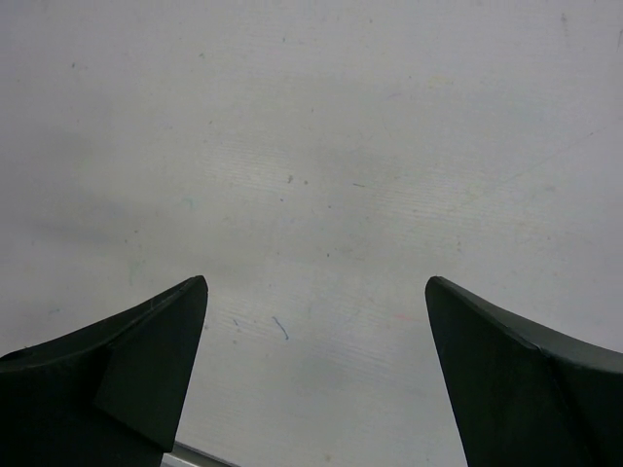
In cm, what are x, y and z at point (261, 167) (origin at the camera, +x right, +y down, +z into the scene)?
(-5.4, -6.7, 35.6)

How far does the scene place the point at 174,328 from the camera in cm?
11.7

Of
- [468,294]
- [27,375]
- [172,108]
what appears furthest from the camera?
[172,108]

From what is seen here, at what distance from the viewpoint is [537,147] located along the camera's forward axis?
30.0 centimetres

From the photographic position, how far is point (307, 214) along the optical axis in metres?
0.343

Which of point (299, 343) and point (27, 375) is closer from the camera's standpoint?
point (27, 375)

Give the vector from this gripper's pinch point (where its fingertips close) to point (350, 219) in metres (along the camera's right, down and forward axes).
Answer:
(0.029, -0.035, 0.184)

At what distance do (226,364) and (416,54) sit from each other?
324mm

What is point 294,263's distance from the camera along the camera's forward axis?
0.344m

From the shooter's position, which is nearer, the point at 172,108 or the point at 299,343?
the point at 299,343

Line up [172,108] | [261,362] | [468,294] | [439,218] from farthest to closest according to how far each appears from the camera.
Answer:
[172,108] > [261,362] > [439,218] > [468,294]

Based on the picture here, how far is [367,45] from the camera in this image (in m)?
0.336

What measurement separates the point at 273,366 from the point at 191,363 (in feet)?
0.734

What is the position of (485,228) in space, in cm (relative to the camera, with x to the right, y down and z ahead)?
(13.3, -0.9, 30.7)

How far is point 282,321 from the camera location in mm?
344

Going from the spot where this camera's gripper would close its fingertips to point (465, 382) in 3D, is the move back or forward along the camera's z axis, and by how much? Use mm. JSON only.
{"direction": "back", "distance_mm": 38}

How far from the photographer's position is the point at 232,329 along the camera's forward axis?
0.356 m

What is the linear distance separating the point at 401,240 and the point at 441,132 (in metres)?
0.096

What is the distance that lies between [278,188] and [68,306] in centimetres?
26.4

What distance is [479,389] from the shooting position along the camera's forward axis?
0.334 ft

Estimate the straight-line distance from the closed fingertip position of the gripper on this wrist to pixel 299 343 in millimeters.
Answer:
205

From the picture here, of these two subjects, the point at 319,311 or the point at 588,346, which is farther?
the point at 319,311

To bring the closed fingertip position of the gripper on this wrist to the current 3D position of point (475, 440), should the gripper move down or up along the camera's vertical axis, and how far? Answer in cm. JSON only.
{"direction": "down", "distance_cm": 3.7}

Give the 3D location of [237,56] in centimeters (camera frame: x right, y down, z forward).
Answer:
(-7.9, -17.6, 36.7)

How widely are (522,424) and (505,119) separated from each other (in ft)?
0.935

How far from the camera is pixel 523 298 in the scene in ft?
0.977

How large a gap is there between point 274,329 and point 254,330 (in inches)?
0.75
